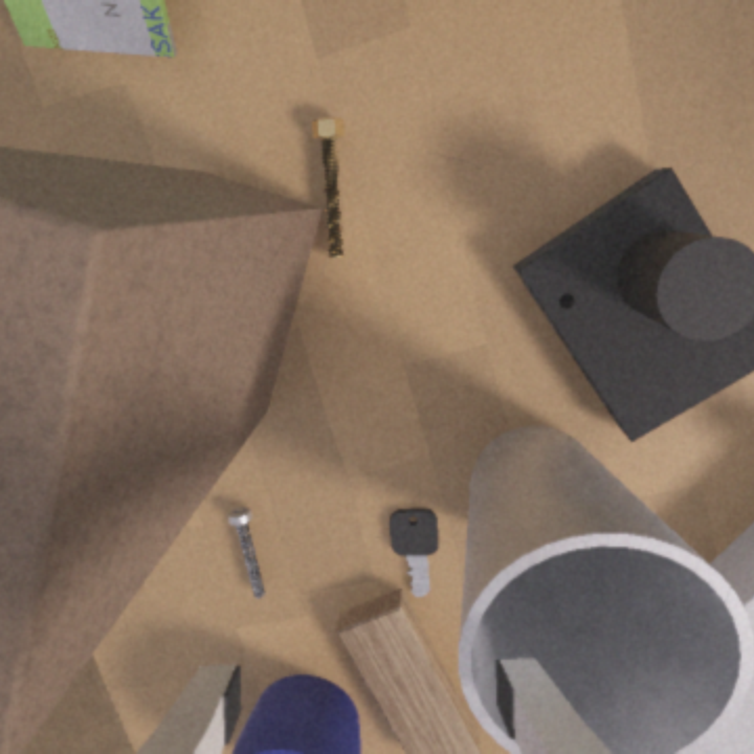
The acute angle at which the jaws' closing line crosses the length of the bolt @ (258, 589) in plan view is 81°.
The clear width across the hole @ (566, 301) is 5 mm.
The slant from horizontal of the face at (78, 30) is 44°.
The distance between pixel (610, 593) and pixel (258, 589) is 134 mm.
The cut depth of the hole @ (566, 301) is 5 mm.
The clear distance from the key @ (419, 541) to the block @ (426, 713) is 3 mm.
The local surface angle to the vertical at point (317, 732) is 4°.
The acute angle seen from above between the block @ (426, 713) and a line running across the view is 64°.
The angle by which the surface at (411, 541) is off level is 0°.
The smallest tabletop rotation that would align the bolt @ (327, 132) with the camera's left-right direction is 87°.
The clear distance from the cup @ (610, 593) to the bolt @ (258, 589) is 85 mm.
